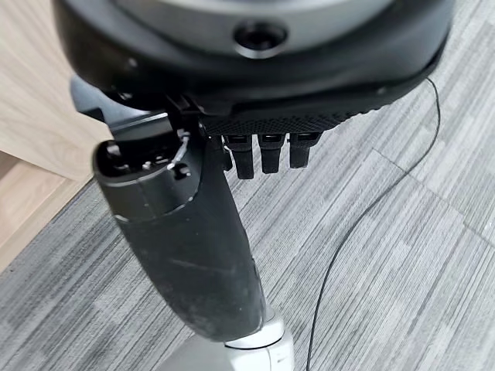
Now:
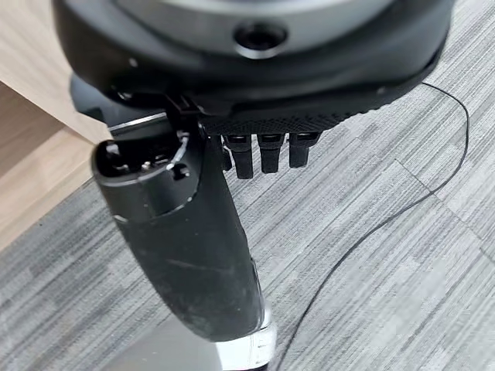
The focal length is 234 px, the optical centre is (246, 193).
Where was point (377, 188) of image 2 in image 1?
[359, 179]
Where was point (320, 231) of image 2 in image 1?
[312, 229]
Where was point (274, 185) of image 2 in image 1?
[260, 190]
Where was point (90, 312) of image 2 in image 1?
[82, 357]
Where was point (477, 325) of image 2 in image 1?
[472, 296]
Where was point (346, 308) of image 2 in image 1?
[349, 302]
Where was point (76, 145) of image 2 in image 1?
[38, 178]
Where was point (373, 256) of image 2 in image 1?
[367, 246]
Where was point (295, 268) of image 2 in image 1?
[293, 271]
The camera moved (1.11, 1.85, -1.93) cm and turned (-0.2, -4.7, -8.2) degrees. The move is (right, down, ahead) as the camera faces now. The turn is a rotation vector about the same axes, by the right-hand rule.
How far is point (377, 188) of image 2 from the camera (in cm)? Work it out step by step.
Match in image 1: (359, 179)
Lens distortion: small
Corrected for the turn = (359, 179) rotated by (0.2, 4.7, 8.2) degrees = (385, 196)
Parallax in x = 385 - 377 = 8 px, too small to triangulate
Depth by eye ≈ 58.3 cm
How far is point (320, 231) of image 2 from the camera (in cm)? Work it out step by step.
Match in image 1: (312, 229)
Lens distortion: small
Corrected for the turn = (312, 229) rotated by (0.2, 4.7, 8.2) degrees = (327, 240)
Parallax in y = 240 - 231 = 9 px, too small to triangulate
Depth by eye ≈ 56.4 cm
